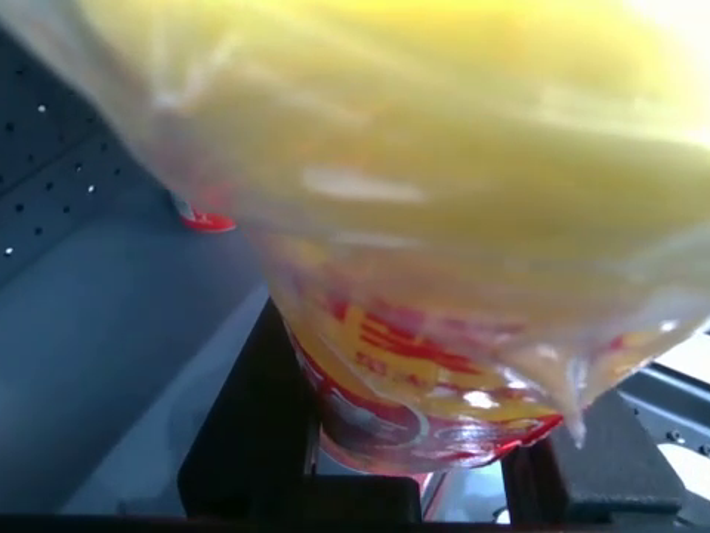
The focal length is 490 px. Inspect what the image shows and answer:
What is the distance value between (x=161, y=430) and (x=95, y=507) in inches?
1.88

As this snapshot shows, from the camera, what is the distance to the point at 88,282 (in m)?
0.33

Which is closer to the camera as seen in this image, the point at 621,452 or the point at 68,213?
the point at 621,452

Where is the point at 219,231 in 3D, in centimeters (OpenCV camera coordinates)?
(-10.0, -2.6, 36.0)

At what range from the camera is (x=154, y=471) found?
25.9 centimetres

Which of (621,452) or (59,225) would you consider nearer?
(621,452)

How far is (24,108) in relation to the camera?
0.29 metres

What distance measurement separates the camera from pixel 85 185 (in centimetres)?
34.8

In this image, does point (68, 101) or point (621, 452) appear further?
point (68, 101)

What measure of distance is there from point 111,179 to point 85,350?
0.14 meters

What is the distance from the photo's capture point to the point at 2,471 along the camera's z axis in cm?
25.6

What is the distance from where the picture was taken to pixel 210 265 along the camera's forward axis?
13.36 inches

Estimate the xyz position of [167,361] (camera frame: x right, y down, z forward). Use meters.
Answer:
(-0.115, 0.059, 0.298)

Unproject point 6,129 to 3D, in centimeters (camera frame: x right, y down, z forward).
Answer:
(-20.9, -8.2, 29.2)

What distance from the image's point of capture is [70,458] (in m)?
0.26

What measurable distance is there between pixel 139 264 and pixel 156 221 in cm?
4.0

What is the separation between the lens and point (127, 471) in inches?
10.21

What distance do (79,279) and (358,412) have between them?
32.0 cm

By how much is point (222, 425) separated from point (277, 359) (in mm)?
15

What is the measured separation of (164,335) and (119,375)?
0.114 feet

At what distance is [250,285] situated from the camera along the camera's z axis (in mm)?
333
